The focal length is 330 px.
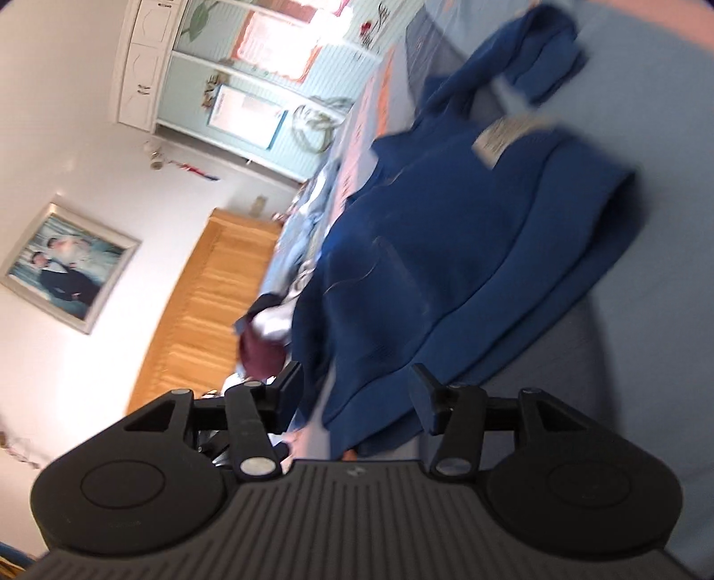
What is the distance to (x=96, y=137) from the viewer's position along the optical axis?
2.047 metres

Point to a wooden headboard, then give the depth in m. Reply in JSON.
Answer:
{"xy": [201, 312], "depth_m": 1.743}

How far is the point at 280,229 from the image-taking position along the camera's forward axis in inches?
88.97

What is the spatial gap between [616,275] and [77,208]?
274.5 cm

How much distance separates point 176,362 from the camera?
154.2 centimetres

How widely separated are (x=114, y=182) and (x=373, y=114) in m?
2.238

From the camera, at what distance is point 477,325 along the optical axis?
0.667 feet

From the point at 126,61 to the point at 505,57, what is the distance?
3.110 meters

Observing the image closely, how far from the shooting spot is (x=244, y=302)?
186.9cm

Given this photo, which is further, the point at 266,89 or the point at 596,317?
the point at 266,89

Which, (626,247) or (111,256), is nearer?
(626,247)

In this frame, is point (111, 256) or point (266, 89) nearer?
point (111, 256)

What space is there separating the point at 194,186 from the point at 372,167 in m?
2.226

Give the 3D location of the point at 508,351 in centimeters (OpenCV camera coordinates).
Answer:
(8.8, 3.6, 17.9)

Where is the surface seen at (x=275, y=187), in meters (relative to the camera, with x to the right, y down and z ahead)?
(-0.729, -0.916, 2.816)

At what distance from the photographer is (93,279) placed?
1.612 meters

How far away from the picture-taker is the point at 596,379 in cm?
12.0

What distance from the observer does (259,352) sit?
72.4 cm
